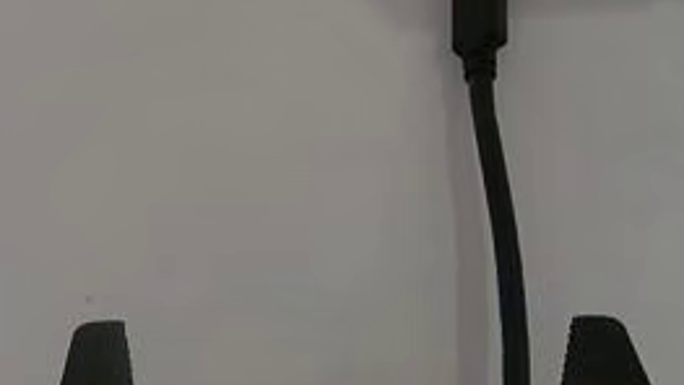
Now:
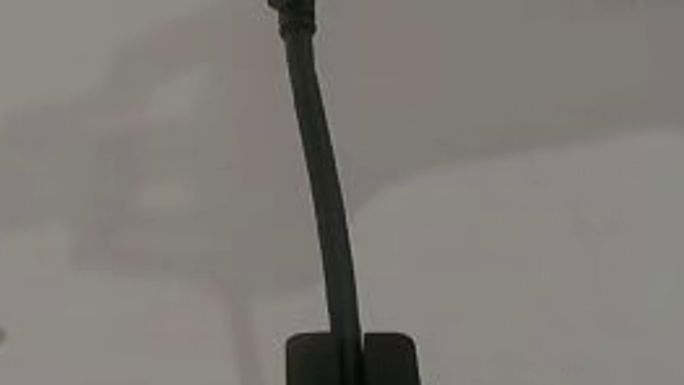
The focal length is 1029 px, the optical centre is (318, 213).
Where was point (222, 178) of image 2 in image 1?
[199, 29]
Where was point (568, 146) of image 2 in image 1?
[582, 68]
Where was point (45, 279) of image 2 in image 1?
out of view
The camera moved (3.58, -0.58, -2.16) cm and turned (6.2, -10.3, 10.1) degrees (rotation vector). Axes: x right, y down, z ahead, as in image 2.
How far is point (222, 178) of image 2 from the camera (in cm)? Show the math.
In image 1: (199, 29)
Lens distortion: small
Without the rotation = (199, 29) rotated by (-6.2, 10.3, -10.1) degrees = (364, 150)
Disparity in x = 364 − 222 = 142 px
Pixels from centre = 364 − 318 = 46 px
Depth = (focal length × move right − pixels from centre × move ahead) / disparity = (1029 × 3.58 − 46 × (-2.16)) / 142 = (3683.82 − (-99.36)) / 142 = 3783.18 / 142 = 26.6 cm
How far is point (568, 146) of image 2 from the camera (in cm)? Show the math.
In image 1: (582, 68)
Lens distortion: small
Without the rotation = (582, 68) rotated by (-6.2, 10.3, -10.1) degrees = (764, 111)
Disparity in x = 764 − 568 = 196 px
Pixels from centre = 764 − 318 = 446 px
Depth = (focal length × move right − pixels from centre × move ahead) / disparity = (1029 × 3.58 − 446 × (-2.16)) / 196 = (3683.82 − (-963.36)) / 196 = 4647.18 / 196 = 23.7 cm
